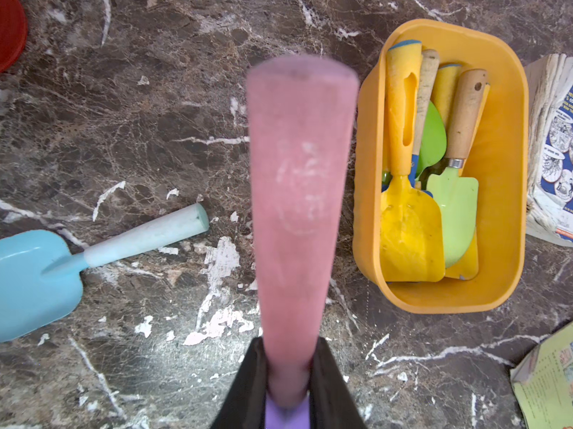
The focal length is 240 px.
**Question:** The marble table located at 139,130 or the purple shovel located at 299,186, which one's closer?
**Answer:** The purple shovel.

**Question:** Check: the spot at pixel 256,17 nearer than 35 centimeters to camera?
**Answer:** Yes.

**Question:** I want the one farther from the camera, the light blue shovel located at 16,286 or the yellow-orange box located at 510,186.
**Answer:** The yellow-orange box.

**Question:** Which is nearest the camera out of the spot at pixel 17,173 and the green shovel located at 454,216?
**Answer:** The spot at pixel 17,173.

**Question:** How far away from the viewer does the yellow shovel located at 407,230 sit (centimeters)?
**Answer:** 24.2 centimeters.

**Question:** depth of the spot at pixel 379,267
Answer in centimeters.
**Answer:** 20.2 centimeters.

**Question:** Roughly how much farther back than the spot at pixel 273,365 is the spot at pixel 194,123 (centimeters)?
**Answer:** 16.3 centimeters.

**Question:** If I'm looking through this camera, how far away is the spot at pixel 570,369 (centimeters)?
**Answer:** 32.9 centimeters.

